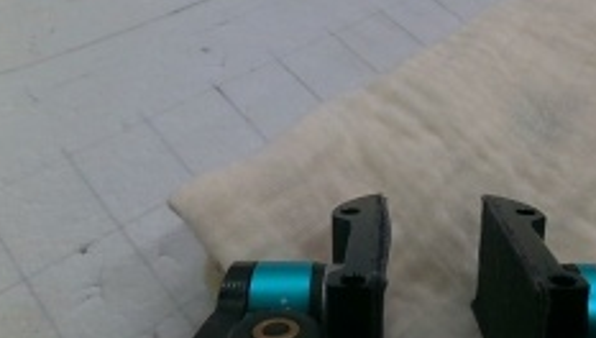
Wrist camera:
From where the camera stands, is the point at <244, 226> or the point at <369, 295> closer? the point at <369, 295>
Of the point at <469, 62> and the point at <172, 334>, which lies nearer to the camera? the point at <172, 334>
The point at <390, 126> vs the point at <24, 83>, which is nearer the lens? the point at <390, 126>
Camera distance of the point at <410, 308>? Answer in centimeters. 9.4 centimetres
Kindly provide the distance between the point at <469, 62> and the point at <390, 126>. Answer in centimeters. 4.3 centimetres
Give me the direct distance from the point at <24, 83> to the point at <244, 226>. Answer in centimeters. 8.0 centimetres
